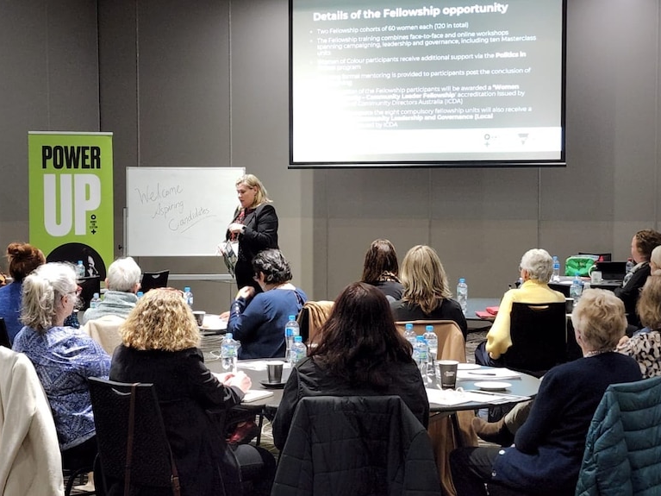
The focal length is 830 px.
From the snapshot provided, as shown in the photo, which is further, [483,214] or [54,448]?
[483,214]

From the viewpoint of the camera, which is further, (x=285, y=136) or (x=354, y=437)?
(x=285, y=136)

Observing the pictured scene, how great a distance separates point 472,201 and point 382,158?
3.79 ft

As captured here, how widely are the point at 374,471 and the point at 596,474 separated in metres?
0.71

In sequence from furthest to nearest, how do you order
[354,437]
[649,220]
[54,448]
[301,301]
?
[649,220]
[301,301]
[54,448]
[354,437]

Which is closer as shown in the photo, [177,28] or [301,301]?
[301,301]

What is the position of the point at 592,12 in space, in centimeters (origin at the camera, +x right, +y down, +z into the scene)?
(268, -241, 848)

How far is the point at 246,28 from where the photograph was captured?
925 cm

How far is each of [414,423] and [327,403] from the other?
0.86ft

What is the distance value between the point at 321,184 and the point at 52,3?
3.44 meters

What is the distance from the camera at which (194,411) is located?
9.51 ft

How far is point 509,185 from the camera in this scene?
877 centimetres

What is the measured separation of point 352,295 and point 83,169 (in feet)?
20.7

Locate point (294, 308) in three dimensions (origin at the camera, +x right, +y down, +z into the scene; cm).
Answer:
(-18, 31, 425)

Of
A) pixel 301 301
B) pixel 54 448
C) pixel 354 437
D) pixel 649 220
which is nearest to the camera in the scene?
pixel 354 437

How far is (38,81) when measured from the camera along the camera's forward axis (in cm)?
874

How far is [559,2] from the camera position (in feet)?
26.1

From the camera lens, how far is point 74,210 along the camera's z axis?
827 cm

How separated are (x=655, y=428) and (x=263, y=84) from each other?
7213 mm

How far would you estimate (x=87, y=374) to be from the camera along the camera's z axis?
10.9ft

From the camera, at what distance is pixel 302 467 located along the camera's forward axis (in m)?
2.42

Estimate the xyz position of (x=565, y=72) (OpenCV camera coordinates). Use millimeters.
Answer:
(2241, -1667, 7891)

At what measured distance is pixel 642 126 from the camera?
846 centimetres
